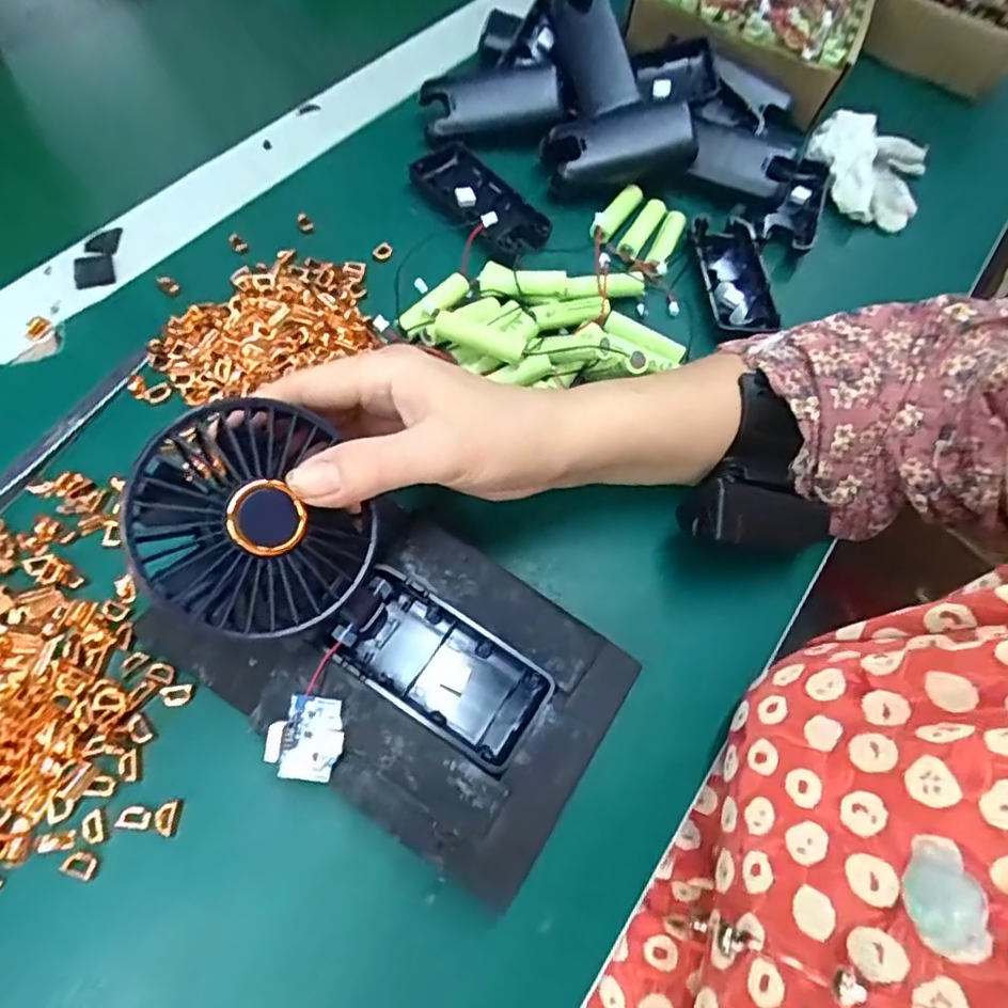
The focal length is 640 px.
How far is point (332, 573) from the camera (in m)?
0.235
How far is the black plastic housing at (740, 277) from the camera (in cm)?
39.6
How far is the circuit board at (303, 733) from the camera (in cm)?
24.2
